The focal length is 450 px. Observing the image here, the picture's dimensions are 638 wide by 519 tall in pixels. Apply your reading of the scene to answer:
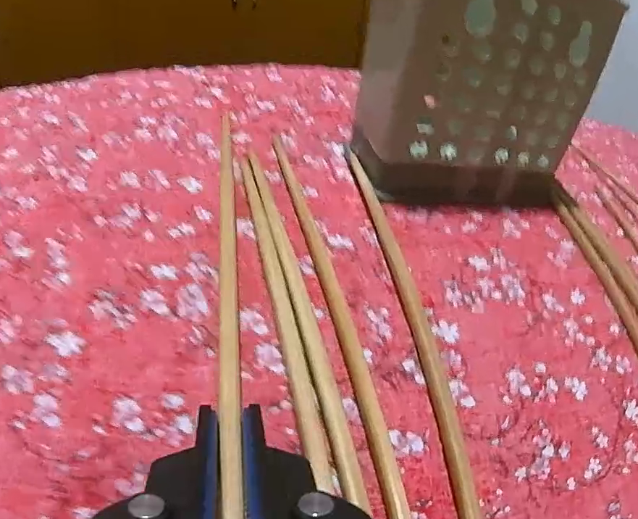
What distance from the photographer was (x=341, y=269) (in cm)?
18.8

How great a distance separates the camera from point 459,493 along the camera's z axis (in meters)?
0.123

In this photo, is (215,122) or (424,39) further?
(215,122)

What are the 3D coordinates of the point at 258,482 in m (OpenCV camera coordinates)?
(-0.011, 0.045, 0.082)

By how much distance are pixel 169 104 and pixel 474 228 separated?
20.6 cm

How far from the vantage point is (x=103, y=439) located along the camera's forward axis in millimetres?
117

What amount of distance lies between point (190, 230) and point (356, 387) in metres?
0.100

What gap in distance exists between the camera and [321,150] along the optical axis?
254mm

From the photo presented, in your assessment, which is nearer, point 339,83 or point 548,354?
point 548,354

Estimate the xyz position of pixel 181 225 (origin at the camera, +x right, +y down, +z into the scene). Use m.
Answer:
(-0.061, -0.016, 0.192)

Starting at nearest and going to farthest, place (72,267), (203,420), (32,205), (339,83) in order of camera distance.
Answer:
(203,420), (72,267), (32,205), (339,83)

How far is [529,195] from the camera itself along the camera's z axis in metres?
0.250

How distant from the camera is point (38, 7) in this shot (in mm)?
915

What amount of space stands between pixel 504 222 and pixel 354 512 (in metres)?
0.200

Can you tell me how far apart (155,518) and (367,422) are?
84 mm

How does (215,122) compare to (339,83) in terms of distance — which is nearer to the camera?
(215,122)

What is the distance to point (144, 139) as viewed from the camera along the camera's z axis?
241mm

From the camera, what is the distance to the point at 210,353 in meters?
0.148

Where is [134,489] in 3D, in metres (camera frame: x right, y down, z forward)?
(-0.052, 0.067, 0.108)

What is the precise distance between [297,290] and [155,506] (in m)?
0.108

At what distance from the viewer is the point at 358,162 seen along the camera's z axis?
0.791 feet

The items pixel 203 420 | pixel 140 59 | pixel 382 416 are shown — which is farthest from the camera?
pixel 140 59

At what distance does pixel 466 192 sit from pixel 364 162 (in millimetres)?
58
